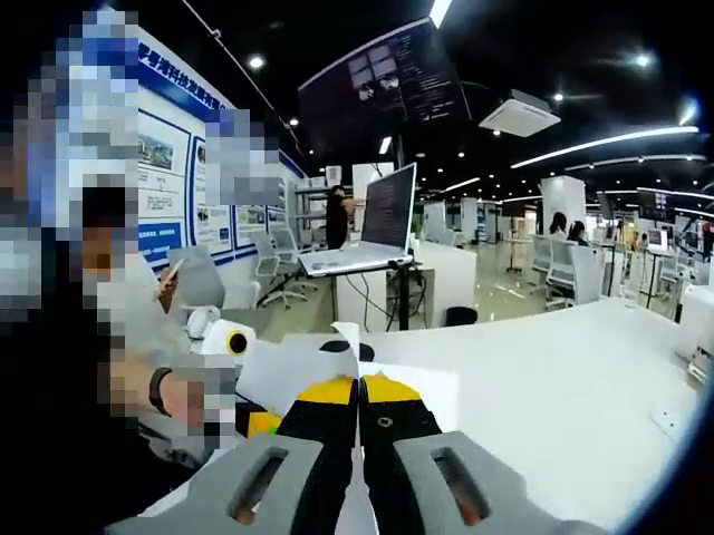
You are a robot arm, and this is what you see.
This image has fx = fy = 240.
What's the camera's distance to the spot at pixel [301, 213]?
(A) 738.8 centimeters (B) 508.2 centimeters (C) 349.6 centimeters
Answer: (B) 508.2 centimeters
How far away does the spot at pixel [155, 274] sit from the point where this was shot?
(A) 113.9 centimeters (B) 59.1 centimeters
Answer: (A) 113.9 centimeters
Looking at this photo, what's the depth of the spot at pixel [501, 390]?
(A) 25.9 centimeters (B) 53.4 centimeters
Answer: (A) 25.9 centimeters
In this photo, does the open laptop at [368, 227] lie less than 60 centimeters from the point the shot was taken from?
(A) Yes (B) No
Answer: (B) No
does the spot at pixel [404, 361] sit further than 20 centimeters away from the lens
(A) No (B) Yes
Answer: (B) Yes
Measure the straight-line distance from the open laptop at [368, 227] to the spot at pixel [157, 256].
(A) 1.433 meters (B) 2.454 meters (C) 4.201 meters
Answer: (A) 1.433 meters
